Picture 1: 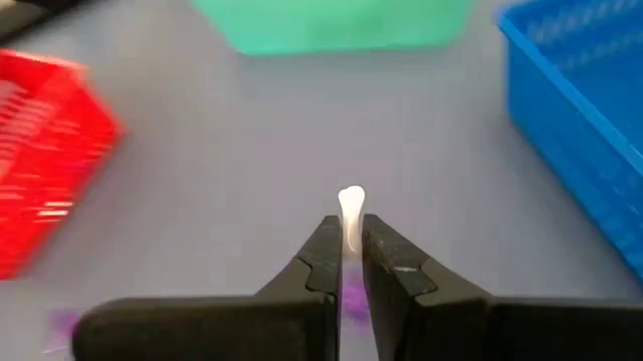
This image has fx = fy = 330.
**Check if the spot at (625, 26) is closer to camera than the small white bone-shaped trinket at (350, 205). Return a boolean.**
false

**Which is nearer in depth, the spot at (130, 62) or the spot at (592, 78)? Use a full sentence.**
Between the spot at (592, 78) and the spot at (130, 62), the nearer to the camera turns out to be the spot at (592, 78).

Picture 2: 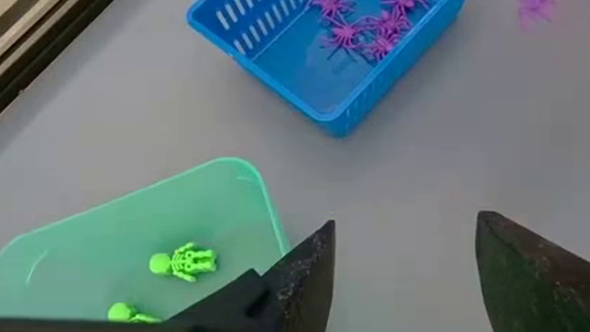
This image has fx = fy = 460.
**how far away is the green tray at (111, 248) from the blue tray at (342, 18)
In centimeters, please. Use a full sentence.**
From the blue tray at (342, 18) to the green tray at (111, 248) it is 19.8cm.

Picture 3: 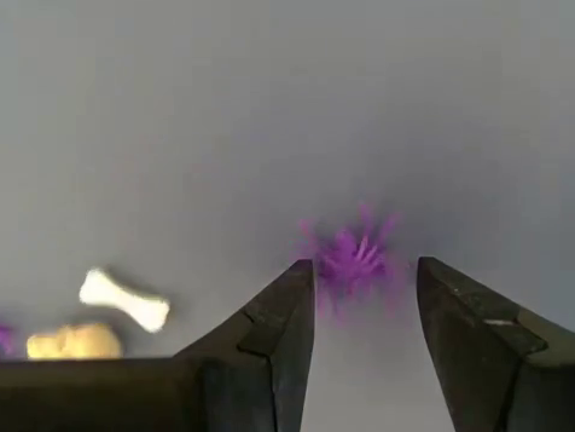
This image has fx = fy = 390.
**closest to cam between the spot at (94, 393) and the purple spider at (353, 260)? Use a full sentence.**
Comparing the spot at (94, 393) and the purple spider at (353, 260), the smaller distance from the camera belongs to the spot at (94, 393).

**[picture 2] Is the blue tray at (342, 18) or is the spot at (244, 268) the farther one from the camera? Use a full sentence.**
Between the blue tray at (342, 18) and the spot at (244, 268), the one lying at greater depth is the blue tray at (342, 18).

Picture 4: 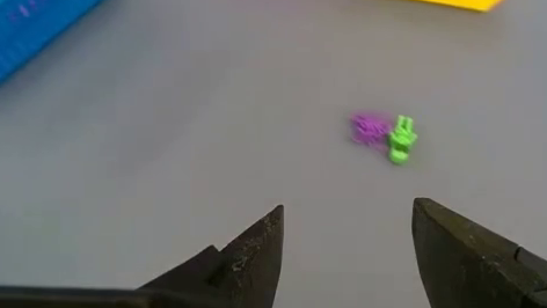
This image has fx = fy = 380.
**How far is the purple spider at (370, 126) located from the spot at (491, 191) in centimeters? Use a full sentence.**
Measured point to point, the purple spider at (370, 126) and the spot at (491, 191) are 10.1cm apart.

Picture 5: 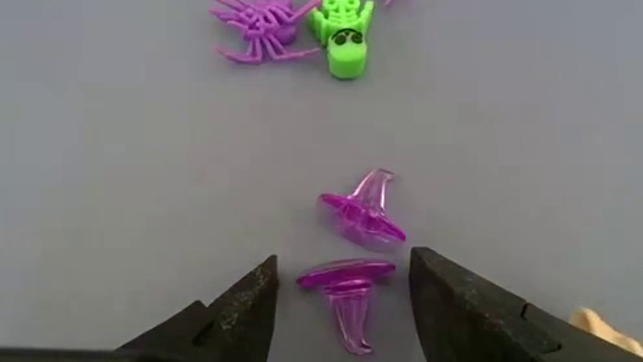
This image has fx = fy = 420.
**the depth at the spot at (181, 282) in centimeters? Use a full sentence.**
Seen from the camera, the spot at (181, 282) lies at a depth of 10.5cm.

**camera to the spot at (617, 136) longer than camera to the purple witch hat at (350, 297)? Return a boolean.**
true

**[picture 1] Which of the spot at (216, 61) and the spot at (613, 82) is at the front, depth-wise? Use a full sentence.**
Between the spot at (216, 61) and the spot at (613, 82), the one closer to the camera is the spot at (613, 82).

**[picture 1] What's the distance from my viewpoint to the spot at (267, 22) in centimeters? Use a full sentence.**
By my estimate, the spot at (267, 22) is 22.2cm from the camera.

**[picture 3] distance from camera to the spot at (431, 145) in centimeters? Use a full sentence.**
By my estimate, the spot at (431, 145) is 10.1cm from the camera.

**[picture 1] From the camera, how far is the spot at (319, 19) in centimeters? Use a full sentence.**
Relative to the camera, the spot at (319, 19) sits at a depth of 21.2cm.

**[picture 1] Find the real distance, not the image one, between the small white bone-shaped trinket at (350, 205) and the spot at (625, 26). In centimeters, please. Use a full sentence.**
As the crow flies, the small white bone-shaped trinket at (350, 205) to the spot at (625, 26) is 17.3cm.

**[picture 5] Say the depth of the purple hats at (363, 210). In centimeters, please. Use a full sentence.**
The depth of the purple hats at (363, 210) is 11.4cm.

